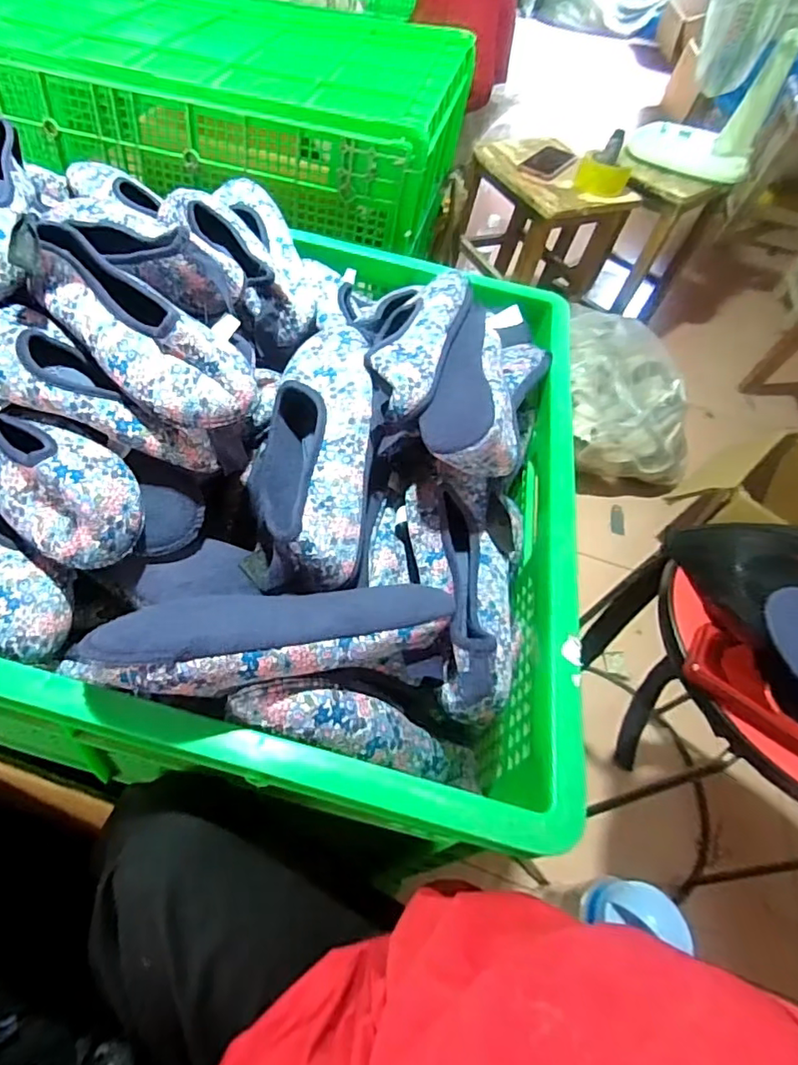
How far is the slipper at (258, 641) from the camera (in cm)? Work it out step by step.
Edge pixels: (69, 652), (447, 629)
Real size across the view ≈ 27.3 cm
Apparent size = √((447 − 69)² + (652 − 629)²) = 379 px
Focal length ≈ 570 px
Depth = focal length × real size ÷ apparent size = 570 × 27.3 ÷ 379 = 41.1 cm
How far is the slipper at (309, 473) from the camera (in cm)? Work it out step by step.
Edge pixels: (322, 330), (297, 589)
Real size across the view ≈ 24.2 cm
Apparent size = √((322 − 297)² + (589 − 330)²) = 260 px
Depth = focal length × real size ÷ apparent size = 570 × 24.2 ÷ 260 = 53.1 cm
